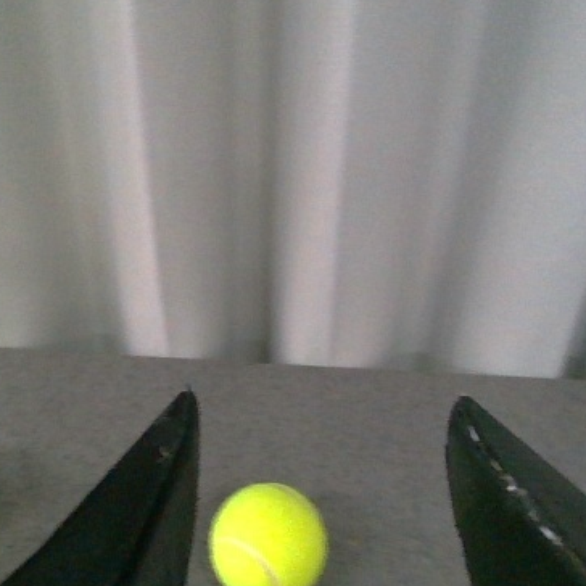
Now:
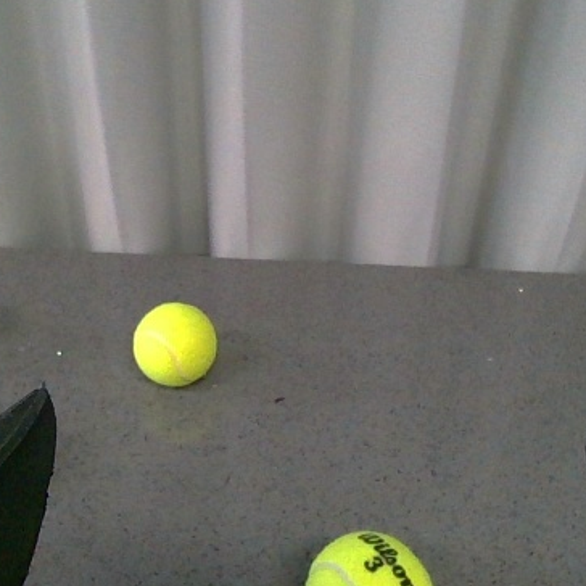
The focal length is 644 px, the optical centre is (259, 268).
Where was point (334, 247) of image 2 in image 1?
[433, 348]
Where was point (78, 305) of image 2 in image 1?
[119, 446]
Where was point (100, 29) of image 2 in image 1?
[153, 90]
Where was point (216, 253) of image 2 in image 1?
[286, 357]
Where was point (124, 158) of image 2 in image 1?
[177, 248]
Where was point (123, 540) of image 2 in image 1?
out of view
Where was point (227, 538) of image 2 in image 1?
out of view
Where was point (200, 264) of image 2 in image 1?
[270, 377]
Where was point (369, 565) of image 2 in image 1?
out of view
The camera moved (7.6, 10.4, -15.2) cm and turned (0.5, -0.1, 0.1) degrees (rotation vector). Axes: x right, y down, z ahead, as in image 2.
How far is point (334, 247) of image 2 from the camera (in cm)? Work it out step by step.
Same point in image 1: (433, 348)
Lens distortion: small
Without the rotation = (433, 348) rotated by (-0.5, 0.1, -0.1) degrees = (435, 353)
Shift in y = 353 - 247 = 106 px
Pixels from centre = 353 - 268 = 85 px
Depth = (focal length * move down - pixels from centre * move ahead) / shift = (644 * 10.4 - 85 * (-15.2)) / 106 = (6697.6 - (-1292)) / 106 = 7989.6 / 106 = 75.4 cm
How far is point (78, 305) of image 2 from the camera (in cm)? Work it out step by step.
Same point in image 1: (119, 446)
Lens distortion: small
Without the rotation = (119, 446) rotated by (-0.5, 0.1, -0.1) degrees = (120, 452)
Shift in y = 452 - 305 = 147 px
Pixels from centre = 452 - 268 = 184 px
Depth = (focal length * move down - pixels from centre * move ahead) / shift = (644 * 10.4 - 184 * (-15.2)) / 147 = (6697.6 - (-2796.8)) / 147 = 9494.4 / 147 = 64.6 cm
